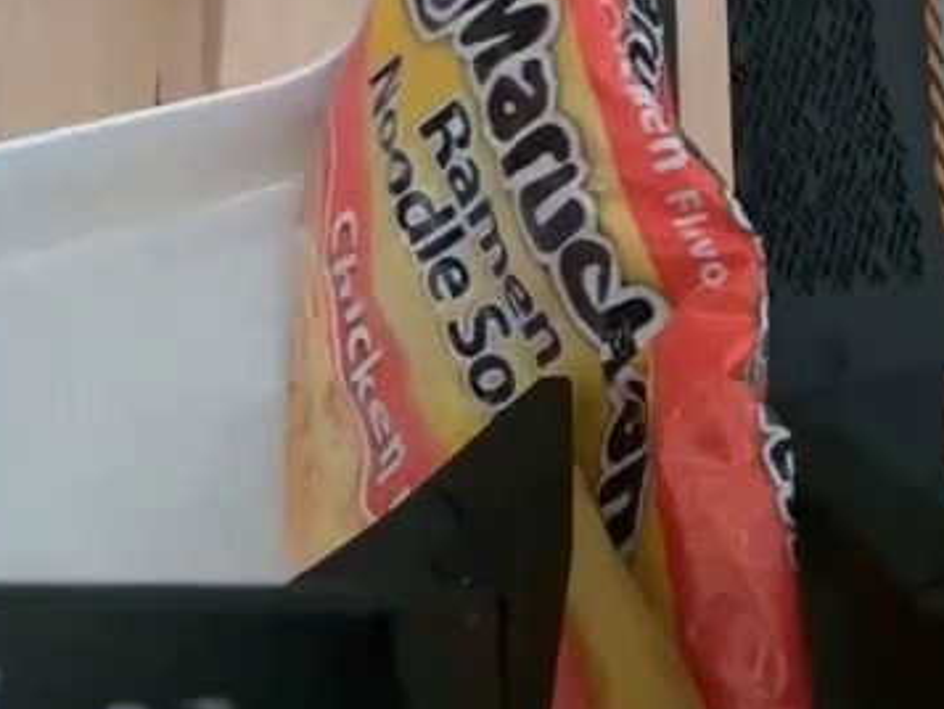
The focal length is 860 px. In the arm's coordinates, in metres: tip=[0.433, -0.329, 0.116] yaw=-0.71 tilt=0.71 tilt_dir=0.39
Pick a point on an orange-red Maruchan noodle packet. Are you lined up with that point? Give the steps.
Orange-red Maruchan noodle packet: at (559, 239)
Where the gripper would land, going straight down: (452, 451)
Error right in the image ≈ -0.016 m, ignoring height (the point only appears right of the landing spot because of the viewpoint)
Error up in the image ≈ 0.020 m
Image right, in the arm's axes = (cos(yaw), sin(yaw)) = (cos(-0.71), sin(-0.71)) = (0.758, -0.652)
Image up, in the arm's axes = (-sin(yaw), cos(yaw)) = (0.652, 0.758)
Move = error right × image right + error up × image up = -0.016 × (0.758, -0.652) + 0.020 × (0.652, 0.758) = (0.001, 0.026) m
Goal = tip + move = (0.433, -0.329) + (0.001, 0.026) = (0.434, -0.303) m
Length of the move = √(0.001² + 0.026²) = 0.026 m
Lined up (within 0.02 m)? 0.026 ≥ 0.02, so no
